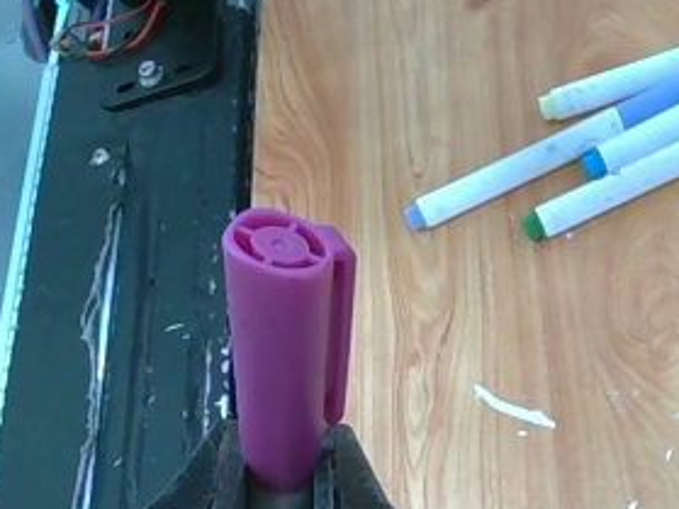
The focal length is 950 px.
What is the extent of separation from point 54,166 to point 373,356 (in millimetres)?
228

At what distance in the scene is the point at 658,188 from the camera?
0.364 metres

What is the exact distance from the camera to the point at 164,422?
0.396 meters

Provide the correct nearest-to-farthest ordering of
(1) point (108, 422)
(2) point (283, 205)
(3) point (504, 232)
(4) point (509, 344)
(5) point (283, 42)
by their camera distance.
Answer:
1. (4) point (509, 344)
2. (3) point (504, 232)
3. (1) point (108, 422)
4. (2) point (283, 205)
5. (5) point (283, 42)

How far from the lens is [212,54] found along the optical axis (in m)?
0.495

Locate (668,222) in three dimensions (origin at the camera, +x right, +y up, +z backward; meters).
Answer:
(0.122, 0.011, -0.356)

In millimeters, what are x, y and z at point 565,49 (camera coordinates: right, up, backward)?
(98, 88, -418)

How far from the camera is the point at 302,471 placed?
12.4 centimetres

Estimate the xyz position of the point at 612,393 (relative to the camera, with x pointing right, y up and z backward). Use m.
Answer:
(0.095, -0.049, -0.329)

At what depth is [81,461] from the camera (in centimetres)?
39.9

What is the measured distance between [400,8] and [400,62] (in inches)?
1.37

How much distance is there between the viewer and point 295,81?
0.472 m

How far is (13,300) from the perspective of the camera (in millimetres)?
466

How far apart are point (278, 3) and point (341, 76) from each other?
73mm

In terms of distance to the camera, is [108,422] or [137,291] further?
[137,291]

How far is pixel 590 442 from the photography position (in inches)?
12.71

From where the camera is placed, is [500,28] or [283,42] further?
[283,42]

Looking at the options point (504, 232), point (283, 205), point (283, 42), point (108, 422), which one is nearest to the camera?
point (504, 232)

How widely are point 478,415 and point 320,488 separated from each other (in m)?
0.236

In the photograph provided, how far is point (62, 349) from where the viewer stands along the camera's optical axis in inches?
17.20

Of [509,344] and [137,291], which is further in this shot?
[137,291]

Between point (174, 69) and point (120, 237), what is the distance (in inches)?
3.89

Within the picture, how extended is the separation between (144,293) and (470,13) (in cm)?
19.9
